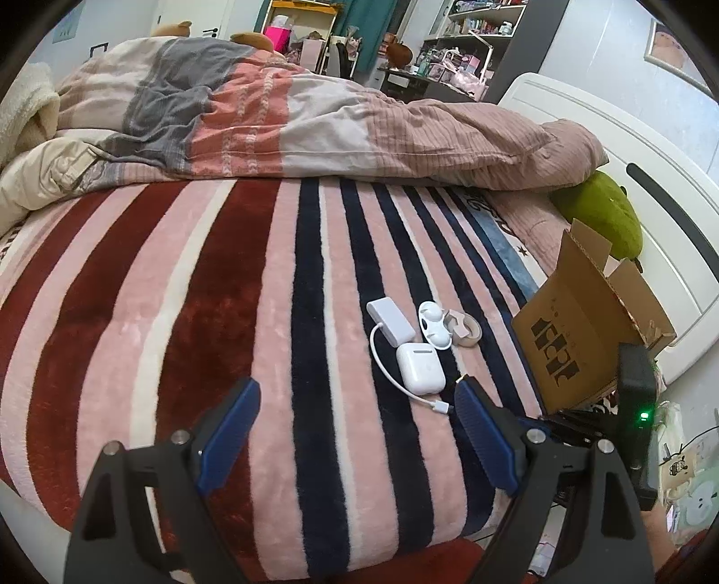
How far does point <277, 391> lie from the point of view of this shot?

19.7 cm

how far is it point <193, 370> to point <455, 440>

22.7 cm

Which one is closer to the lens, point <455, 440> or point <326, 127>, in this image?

Point <455, 440>

